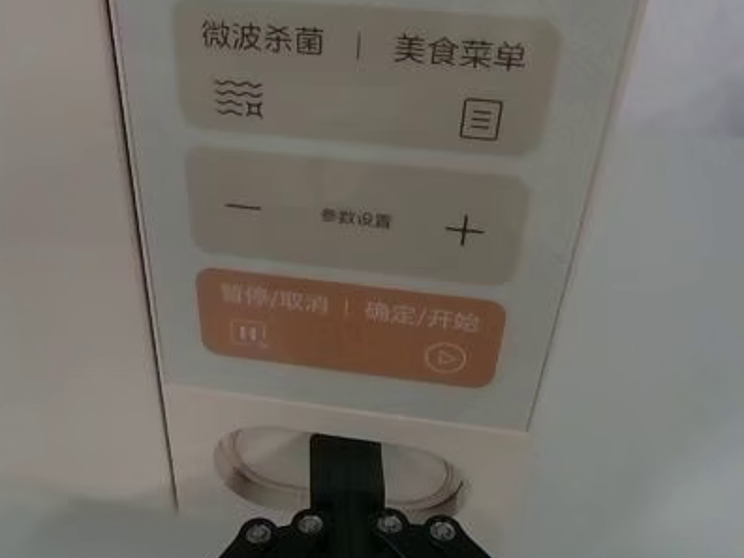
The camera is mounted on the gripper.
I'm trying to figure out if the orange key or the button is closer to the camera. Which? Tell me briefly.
The orange key is closer to the camera.
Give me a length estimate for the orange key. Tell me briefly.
About 2.3 inches, I think.
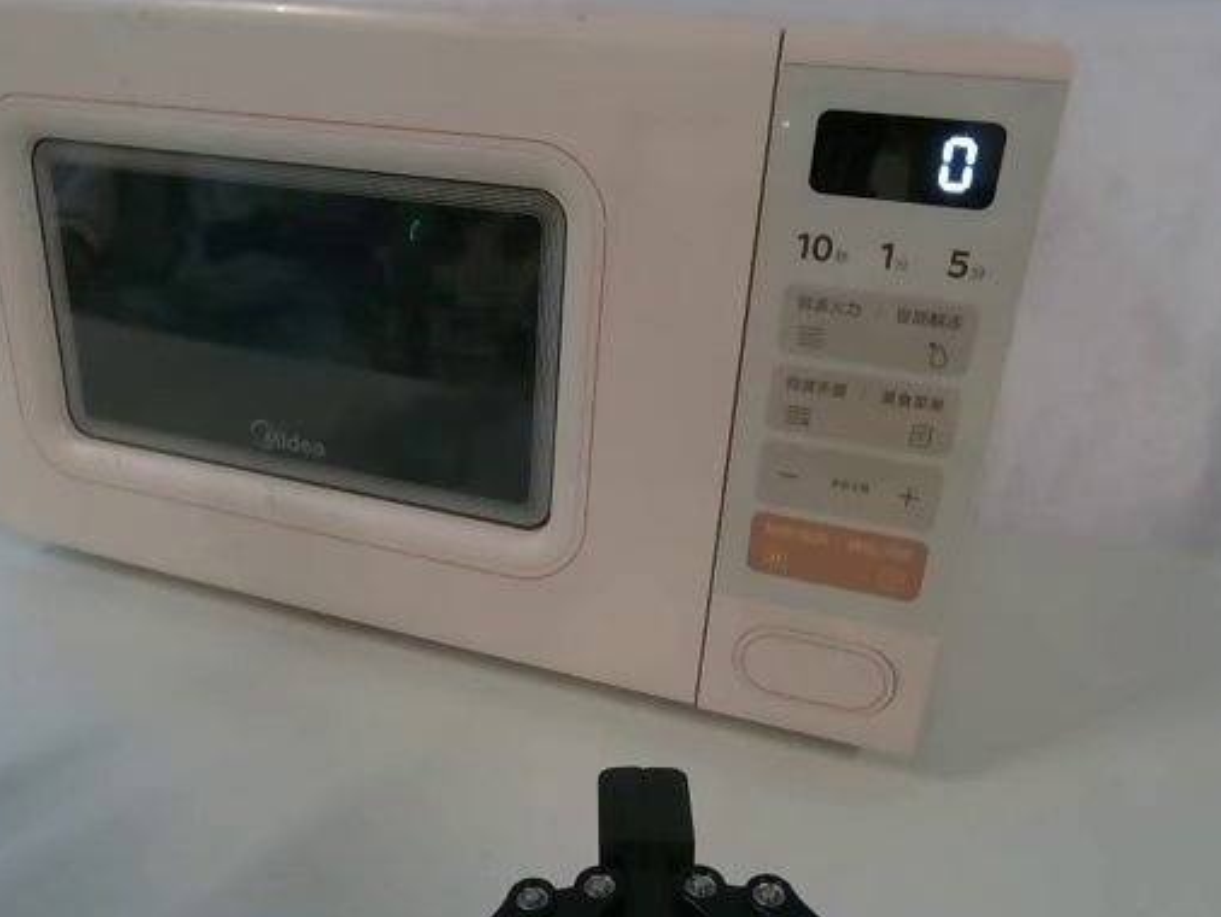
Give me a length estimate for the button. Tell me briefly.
About 2.3 inches, I think.
